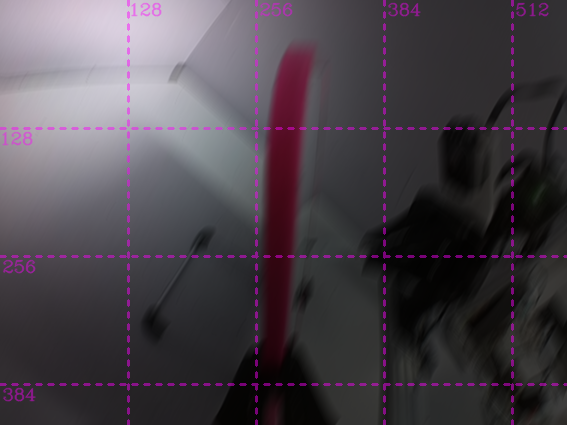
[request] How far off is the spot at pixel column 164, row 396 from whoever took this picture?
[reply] About 204 millimeters.
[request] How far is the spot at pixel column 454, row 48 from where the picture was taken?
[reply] About 530 millimeters.
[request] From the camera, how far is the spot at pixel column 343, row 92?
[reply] About 647 millimeters.
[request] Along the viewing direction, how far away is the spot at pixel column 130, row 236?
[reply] About 295 millimeters.
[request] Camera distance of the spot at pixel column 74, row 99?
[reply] About 363 millimeters.
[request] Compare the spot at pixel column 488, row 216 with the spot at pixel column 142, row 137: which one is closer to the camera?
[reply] The spot at pixel column 488, row 216.
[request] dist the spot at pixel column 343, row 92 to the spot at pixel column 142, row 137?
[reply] About 451 millimeters.
